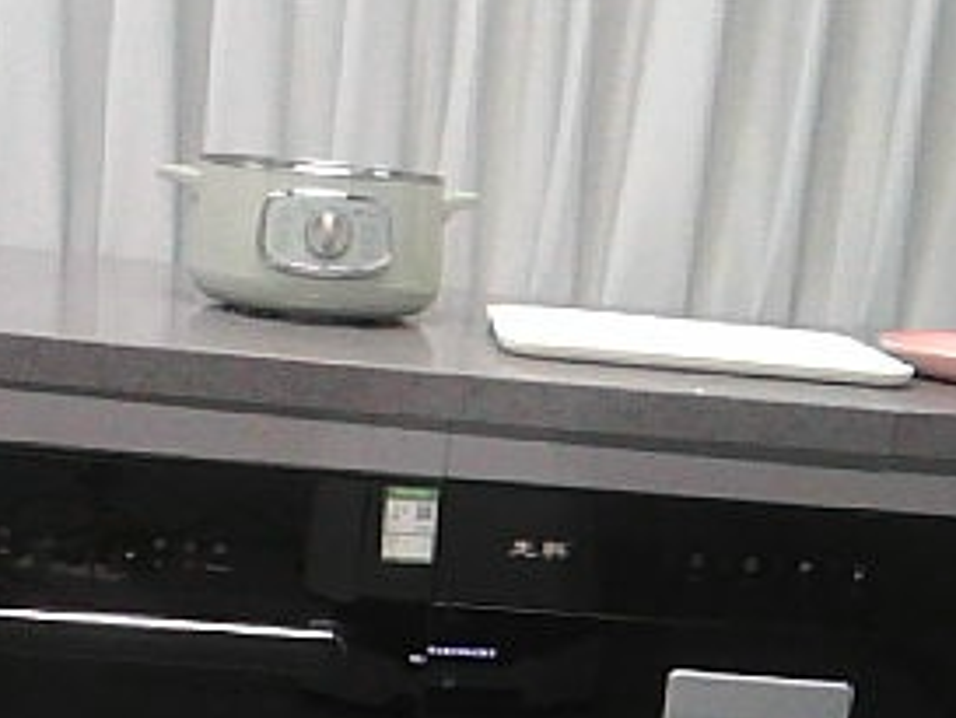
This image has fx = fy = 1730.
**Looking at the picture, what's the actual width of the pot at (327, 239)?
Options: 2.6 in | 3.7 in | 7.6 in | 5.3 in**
5.3 in

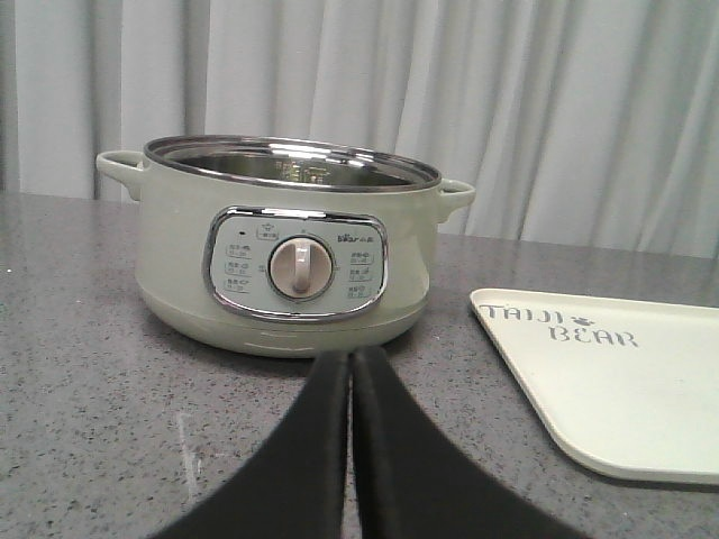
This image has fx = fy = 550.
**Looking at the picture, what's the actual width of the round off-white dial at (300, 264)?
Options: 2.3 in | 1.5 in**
1.5 in

